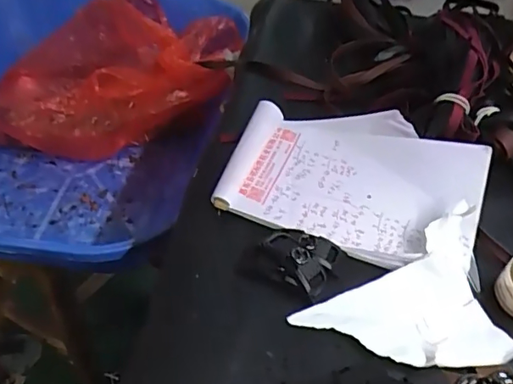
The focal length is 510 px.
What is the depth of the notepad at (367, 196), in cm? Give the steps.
Edge pixels: (239, 140), (477, 224)
Real span ≈ 22.3 cm
Span in the image = √((477 - 239)² + (224 - 140)²) = 252 px
Distance = focal length × real span / span in the image = 510 × 22.3 / 252 = 45.1 cm
